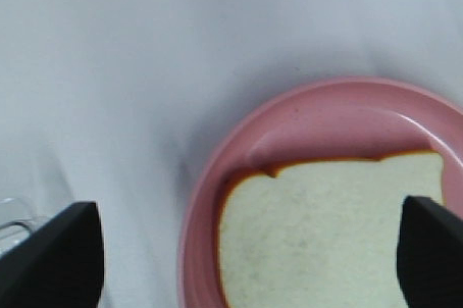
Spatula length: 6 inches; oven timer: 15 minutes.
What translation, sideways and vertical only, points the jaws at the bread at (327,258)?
Right: 0.045 meters; down: 0.104 meters
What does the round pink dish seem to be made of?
Plastic or ceramic
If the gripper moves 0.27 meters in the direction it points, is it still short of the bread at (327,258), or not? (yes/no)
No
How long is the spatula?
The spatula is 6 inches long.
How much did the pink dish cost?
I can't tell the pink dish's price from the photo.
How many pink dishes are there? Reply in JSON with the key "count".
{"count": 1}
